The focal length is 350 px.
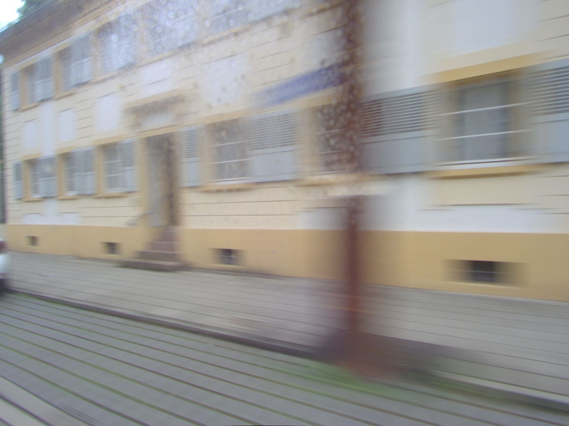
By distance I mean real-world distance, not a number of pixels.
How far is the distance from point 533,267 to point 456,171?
5.50 ft

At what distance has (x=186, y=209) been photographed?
8.19m

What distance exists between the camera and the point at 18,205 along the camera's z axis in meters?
12.6

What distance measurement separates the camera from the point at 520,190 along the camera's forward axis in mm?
5309

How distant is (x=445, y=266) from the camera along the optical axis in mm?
5746

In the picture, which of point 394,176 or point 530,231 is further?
point 394,176

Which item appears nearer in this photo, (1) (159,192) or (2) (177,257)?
(2) (177,257)

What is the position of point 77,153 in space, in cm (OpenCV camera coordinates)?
(-628, -174, 1025)

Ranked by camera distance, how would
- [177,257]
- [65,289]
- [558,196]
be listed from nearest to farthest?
[558,196] → [65,289] → [177,257]

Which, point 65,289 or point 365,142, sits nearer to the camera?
point 365,142

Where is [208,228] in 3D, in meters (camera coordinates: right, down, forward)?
(-1.74, 0.35, 7.89)

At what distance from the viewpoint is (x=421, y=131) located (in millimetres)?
5856

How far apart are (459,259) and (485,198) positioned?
97 centimetres

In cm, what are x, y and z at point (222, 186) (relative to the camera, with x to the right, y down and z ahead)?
(-137, -57, 759)

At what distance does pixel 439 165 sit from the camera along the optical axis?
5.78 meters

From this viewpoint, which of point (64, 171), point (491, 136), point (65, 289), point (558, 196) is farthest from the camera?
point (64, 171)

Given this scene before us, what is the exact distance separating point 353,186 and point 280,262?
418cm

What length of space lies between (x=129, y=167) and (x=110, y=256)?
8.37 ft

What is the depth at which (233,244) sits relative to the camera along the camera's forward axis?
754 centimetres

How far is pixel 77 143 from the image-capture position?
1052 centimetres

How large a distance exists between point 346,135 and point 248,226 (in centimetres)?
463

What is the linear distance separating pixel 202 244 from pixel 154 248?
5.49 feet

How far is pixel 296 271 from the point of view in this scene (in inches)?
268
